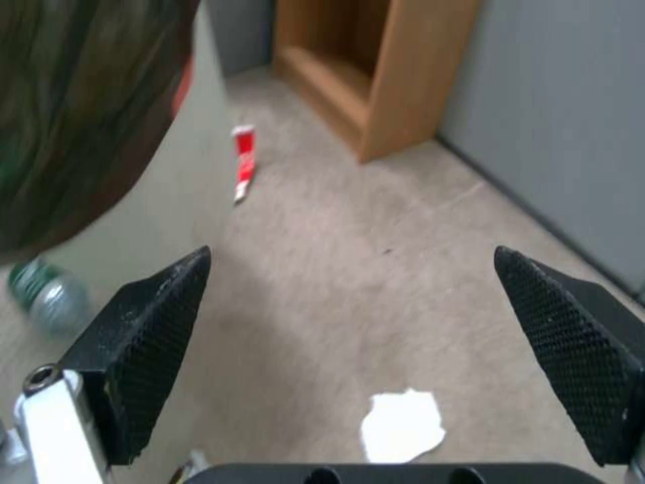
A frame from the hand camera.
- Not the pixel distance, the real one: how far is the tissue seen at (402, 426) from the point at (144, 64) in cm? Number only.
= 38.7
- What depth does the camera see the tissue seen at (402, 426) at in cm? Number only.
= 40.3
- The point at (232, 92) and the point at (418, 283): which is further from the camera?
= point at (232, 92)
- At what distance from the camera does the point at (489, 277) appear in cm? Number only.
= 63.7
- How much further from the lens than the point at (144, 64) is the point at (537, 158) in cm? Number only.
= 61.6
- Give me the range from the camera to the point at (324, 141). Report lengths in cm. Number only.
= 81.0
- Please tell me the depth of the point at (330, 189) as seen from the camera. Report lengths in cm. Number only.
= 68.0
